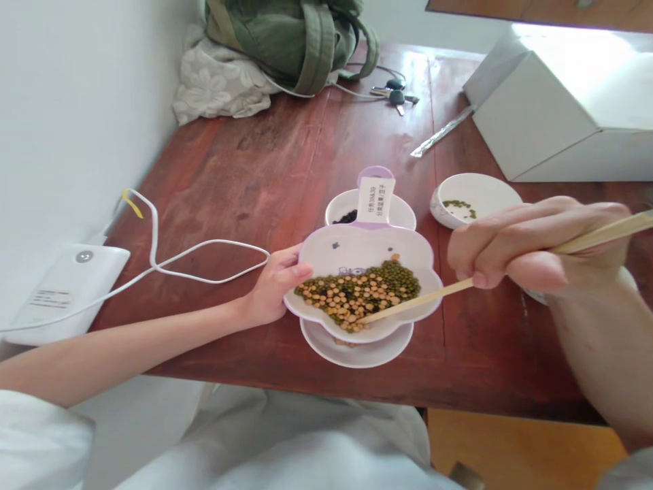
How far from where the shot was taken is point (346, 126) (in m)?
0.422

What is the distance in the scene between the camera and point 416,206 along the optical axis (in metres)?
0.374

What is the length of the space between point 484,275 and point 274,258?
6.80 inches

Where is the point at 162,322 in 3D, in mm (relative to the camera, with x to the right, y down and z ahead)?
(-167, 104, 213)

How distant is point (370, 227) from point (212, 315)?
19.8 cm

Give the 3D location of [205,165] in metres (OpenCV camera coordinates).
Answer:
(-0.205, -0.179, 0.350)

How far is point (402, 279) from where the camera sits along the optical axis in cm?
23.2

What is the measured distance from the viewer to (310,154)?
385mm

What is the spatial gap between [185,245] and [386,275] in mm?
276

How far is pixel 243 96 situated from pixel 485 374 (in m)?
0.683

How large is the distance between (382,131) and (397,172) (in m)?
0.130

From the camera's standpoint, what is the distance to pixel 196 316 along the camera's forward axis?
0.219 m

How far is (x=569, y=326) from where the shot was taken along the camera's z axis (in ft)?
0.675

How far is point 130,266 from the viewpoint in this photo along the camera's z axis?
0.281m

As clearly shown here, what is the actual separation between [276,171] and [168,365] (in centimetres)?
38.5

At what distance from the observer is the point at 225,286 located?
11.05 inches

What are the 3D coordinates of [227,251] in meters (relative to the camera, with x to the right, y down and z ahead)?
(-0.141, 0.013, 0.299)

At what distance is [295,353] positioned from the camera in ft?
0.870
